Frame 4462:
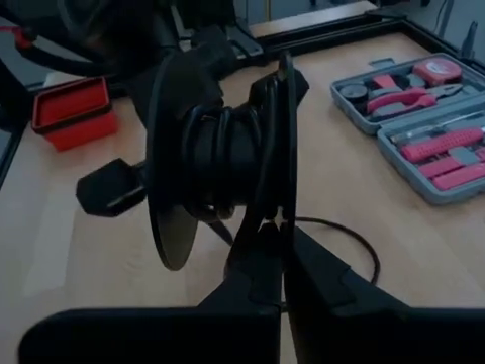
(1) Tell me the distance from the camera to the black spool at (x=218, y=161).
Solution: It's 10.7 centimetres away.
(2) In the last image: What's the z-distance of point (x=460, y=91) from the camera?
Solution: It's about 45.5 centimetres away.
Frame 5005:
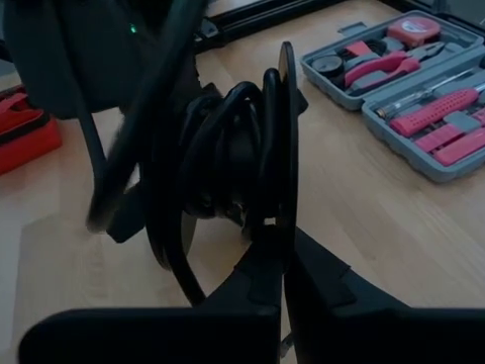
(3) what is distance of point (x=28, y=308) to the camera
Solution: 30.2 centimetres or so.
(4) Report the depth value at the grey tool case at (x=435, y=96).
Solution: 35.7 centimetres.
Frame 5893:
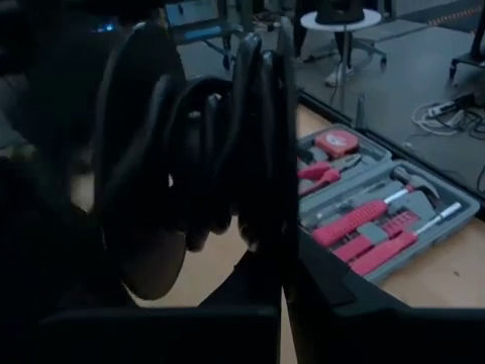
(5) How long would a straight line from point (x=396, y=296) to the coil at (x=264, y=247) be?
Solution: Just about 30.2 centimetres.
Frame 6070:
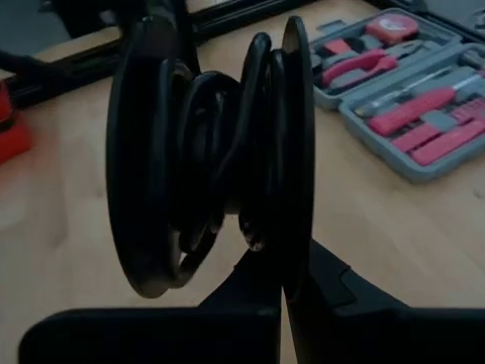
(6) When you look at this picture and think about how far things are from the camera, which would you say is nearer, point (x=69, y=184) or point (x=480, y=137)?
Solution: Looks like point (x=480, y=137).
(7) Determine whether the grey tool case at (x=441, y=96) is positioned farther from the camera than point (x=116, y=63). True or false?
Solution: false
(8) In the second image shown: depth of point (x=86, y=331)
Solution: About 3.6 centimetres.
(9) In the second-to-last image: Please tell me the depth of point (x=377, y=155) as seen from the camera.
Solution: Roughly 48.0 centimetres.
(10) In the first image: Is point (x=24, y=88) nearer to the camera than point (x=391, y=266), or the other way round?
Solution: Going with point (x=391, y=266).
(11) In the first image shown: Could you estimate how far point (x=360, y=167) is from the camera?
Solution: Depth: 40.5 centimetres.
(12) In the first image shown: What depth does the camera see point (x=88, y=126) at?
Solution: Maybe 50.1 centimetres.
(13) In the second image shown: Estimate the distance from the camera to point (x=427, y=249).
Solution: The depth is 26.7 centimetres.
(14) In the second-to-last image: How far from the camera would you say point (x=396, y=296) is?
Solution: Its depth is about 32.7 centimetres.
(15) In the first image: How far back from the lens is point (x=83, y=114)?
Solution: Approximately 48.6 centimetres.
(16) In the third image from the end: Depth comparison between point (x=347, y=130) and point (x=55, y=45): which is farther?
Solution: Point (x=347, y=130) sits farther back.
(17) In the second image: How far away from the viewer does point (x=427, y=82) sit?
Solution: About 36.9 centimetres.
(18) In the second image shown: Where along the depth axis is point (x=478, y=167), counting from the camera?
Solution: 30.8 centimetres from the camera.
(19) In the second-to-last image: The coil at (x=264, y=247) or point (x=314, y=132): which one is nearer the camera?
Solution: Closer: the coil at (x=264, y=247)
